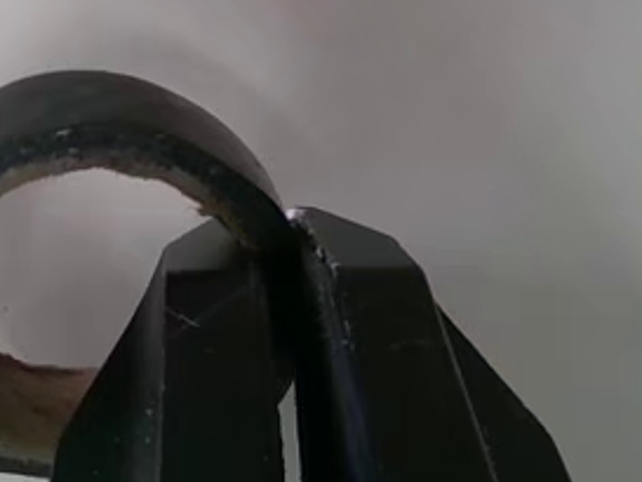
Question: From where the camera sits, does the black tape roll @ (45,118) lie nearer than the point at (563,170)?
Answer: yes

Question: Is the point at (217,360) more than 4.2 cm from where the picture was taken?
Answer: yes

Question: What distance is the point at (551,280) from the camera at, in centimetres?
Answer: 11.2 cm

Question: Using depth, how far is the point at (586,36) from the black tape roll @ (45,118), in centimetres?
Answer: 6.6 cm

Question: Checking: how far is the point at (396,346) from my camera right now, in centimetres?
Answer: 7.3 cm

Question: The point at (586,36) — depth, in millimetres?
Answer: 113 mm

